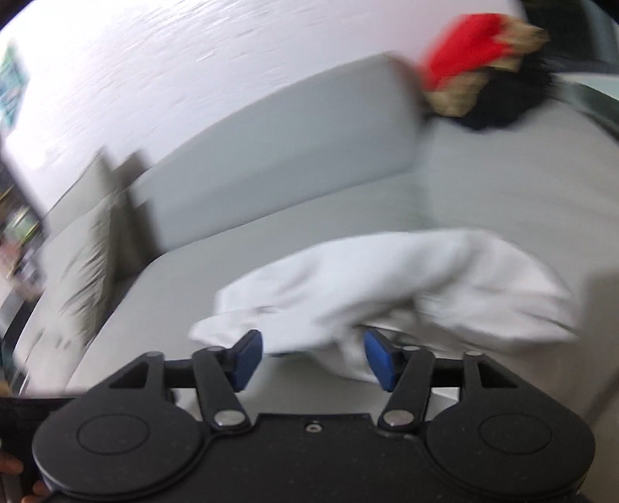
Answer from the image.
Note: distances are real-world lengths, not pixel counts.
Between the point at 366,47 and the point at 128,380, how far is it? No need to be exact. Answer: 73 cm
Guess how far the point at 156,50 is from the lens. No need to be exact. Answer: 57 cm
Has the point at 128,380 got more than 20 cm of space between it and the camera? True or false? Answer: false
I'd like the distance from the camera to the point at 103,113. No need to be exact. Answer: 73 cm
